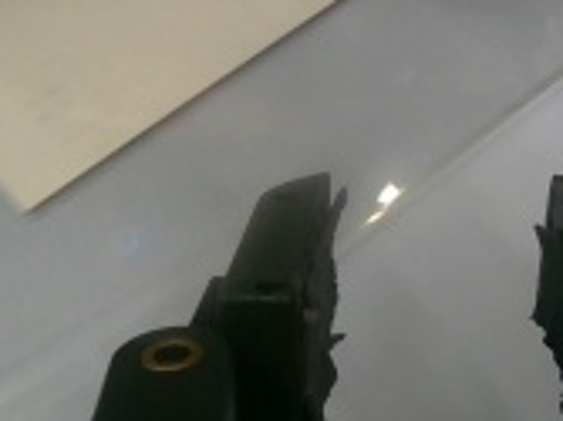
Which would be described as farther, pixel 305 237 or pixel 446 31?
pixel 446 31

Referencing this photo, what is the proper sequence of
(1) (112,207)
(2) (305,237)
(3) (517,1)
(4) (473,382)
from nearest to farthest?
(2) (305,237), (4) (473,382), (1) (112,207), (3) (517,1)

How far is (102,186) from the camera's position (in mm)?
182

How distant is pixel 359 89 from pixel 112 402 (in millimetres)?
140

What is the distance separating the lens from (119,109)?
0.636 ft

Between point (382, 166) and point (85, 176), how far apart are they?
2.83 inches

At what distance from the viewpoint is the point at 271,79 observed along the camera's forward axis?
196mm

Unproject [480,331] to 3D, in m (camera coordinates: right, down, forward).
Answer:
(0.043, 0.026, 0.155)

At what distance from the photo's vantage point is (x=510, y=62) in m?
0.195

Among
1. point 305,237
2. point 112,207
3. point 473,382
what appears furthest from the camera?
point 112,207

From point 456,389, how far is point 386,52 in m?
0.095

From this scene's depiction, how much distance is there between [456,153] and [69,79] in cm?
10.3

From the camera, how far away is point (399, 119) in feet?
0.613

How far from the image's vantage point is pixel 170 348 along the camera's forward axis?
0.244 feet

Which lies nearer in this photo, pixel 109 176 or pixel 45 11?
pixel 109 176

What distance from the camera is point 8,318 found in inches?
6.51

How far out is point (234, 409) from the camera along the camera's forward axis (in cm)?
6.6

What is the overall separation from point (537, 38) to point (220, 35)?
0.290 feet

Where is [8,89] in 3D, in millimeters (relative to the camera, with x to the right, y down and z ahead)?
(-70, -32, 200)

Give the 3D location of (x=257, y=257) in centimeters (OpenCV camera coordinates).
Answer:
(-0.2, 0.5, 8.4)

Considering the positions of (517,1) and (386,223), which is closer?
(386,223)

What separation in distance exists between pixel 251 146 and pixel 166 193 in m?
0.024

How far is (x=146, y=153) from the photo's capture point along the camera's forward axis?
186 millimetres
